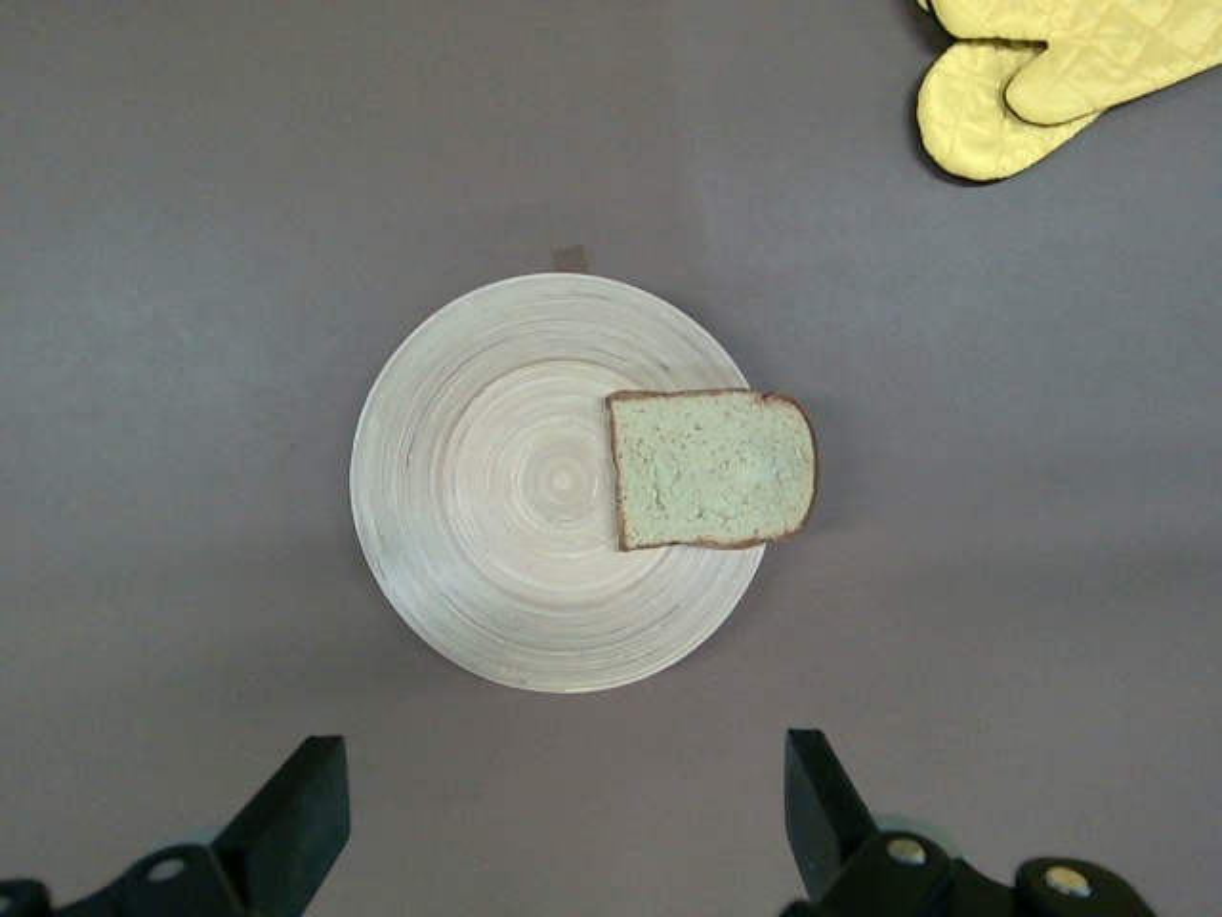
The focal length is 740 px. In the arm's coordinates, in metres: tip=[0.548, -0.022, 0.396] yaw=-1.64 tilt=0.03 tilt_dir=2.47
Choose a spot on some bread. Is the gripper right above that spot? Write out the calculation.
Bread: pixel (715, 467)
Spot straight below the gripper: (614, 488)
Offset right in the image ≈ 0.071 m
Offset up in the image ≈ 0.021 m
Image right, in the arm's axes = (cos(yaw), sin(yaw)) = (cos(-1.64), sin(-1.64)) = (-0.069, -0.998)
Image up, in the arm's axes = (-sin(yaw), cos(yaw)) = (0.998, -0.069)
Move = offset right × image right + offset up × image up = 0.071 × (-0.069, -0.998) + 0.021 × (0.998, -0.069) = (0.016, -0.072) m
Goal = tip + move = (0.548, -0.022) + (0.016, -0.072) = (0.564, -0.094) m
Distance to move = √(0.016² + (-0.072)²) = 0.074 m
Lined up (within 0.02 m)? 0.074 ≥ 0.02, so no
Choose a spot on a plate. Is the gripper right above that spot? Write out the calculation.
Plate: pixel (482, 449)
Spot straight below the gripper: (614, 488)
Offset right in the image ≈ -0.098 m
Offset up in the image ≈ 0.031 m
Image right, in the arm's axes = (cos(yaw), sin(yaw)) = (cos(-1.64), sin(-1.64)) = (-0.069, -0.998)
Image up, in the arm's axes = (-sin(yaw), cos(yaw)) = (0.998, -0.069)
Move = offset right × image right + offset up × image up = -0.098 × (-0.069, -0.998) + 0.031 × (0.998, -0.069) = (0.038, 0.096) m
Goal = tip + move = (0.548, -0.022) + (0.038, 0.096) = (0.586, 0.074) m
Distance to move = √(0.038² + 0.096²) = 0.103 m
Lined up (within 0.02 m)? 0.103 ≥ 0.02, so no
